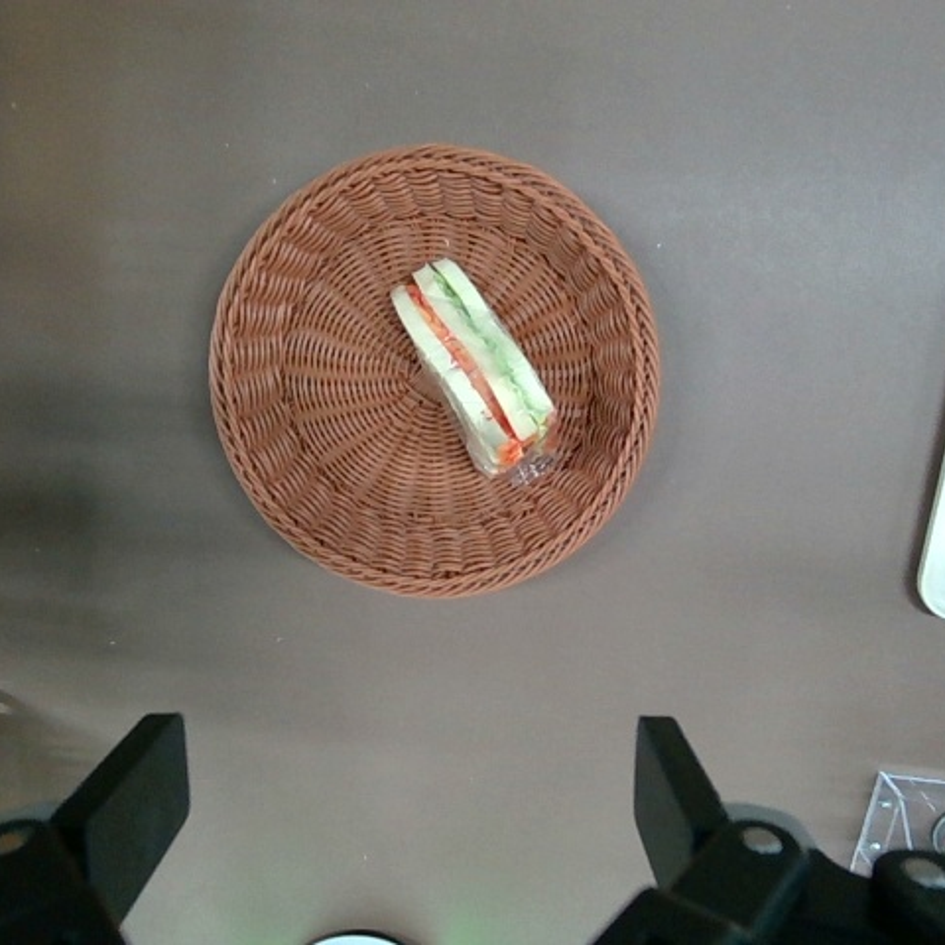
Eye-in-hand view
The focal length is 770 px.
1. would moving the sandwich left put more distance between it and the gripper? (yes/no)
no
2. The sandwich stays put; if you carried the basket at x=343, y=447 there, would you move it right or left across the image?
right
